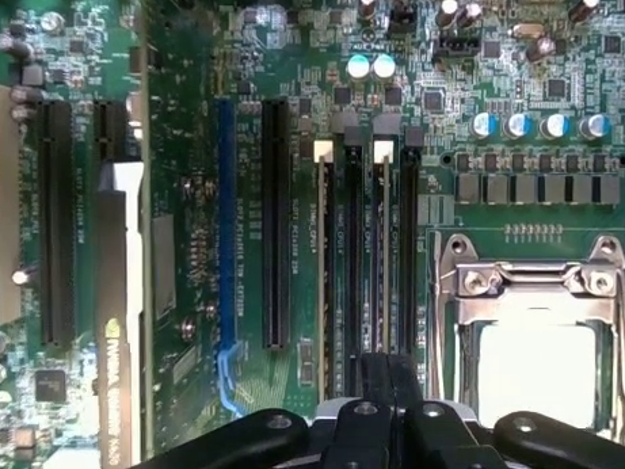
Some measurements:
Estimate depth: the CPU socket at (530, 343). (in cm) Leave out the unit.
19.2
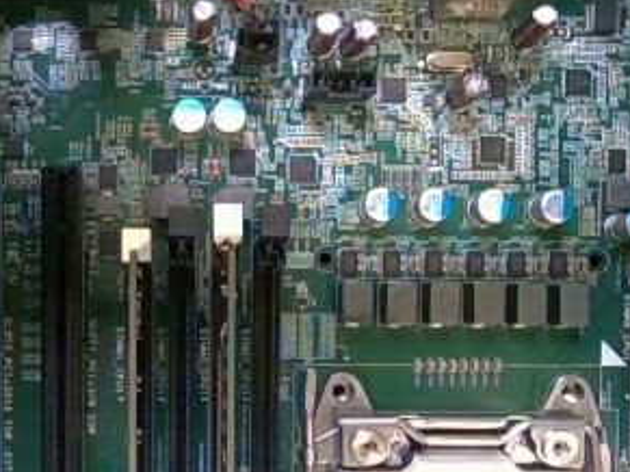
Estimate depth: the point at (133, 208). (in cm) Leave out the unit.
20.5
